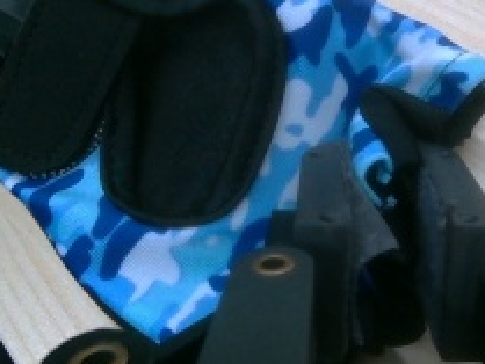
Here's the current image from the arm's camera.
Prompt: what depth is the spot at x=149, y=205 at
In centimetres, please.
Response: About 11.6 cm from the camera.

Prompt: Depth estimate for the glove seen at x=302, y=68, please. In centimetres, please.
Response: 10.5 cm, roughly.

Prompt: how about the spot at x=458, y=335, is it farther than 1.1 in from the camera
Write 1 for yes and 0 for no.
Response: 1

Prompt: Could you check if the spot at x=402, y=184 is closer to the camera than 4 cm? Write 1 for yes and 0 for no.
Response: 0

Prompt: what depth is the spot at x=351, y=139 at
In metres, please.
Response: The camera is 0.087 m from the spot at x=351, y=139.

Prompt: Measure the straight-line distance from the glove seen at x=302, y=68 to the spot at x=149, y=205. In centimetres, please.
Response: Close to 4.5 cm.

